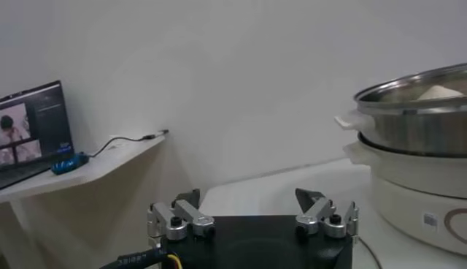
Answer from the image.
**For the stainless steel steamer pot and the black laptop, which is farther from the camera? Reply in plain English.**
The black laptop is more distant.

